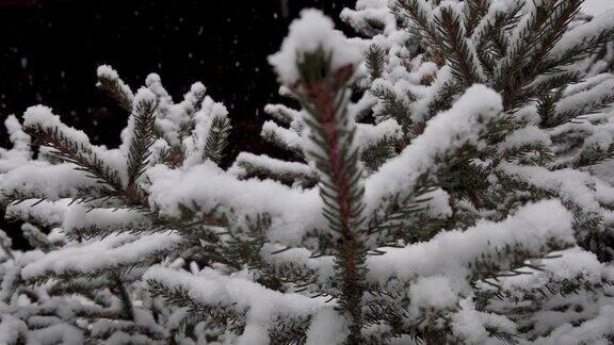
teleop here, will the clump of snow located at 475,243 fit between the pads at 3 centimetres open? Reply YES or NO. NO
From the image, estimate how long the clump of snow located at 475,243 really is. (Unit: cm) Number only. 17.0
As seen in the photo, which lies farther from the camera: the spruce branch located at 141,137 or the clump of snow located at 475,243? spruce branch
Need to know how long the spruce branch located at 141,137 is before moving on. (Unit: cm) Number only. 10.6
